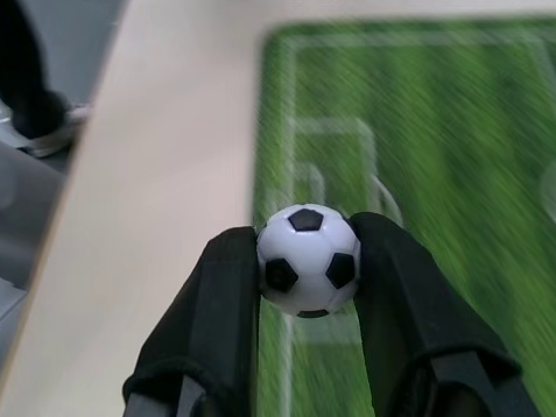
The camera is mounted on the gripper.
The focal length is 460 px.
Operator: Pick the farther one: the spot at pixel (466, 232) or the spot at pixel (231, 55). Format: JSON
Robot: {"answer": "spot at pixel (231, 55)"}
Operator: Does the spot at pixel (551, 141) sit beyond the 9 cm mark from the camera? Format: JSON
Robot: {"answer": true}
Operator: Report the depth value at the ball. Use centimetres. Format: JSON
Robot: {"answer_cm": 8.4}
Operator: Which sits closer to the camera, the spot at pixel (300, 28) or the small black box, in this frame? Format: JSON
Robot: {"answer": null}
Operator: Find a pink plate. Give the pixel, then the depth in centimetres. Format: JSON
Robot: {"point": null, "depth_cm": null}
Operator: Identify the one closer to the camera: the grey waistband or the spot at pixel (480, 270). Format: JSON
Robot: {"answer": null}
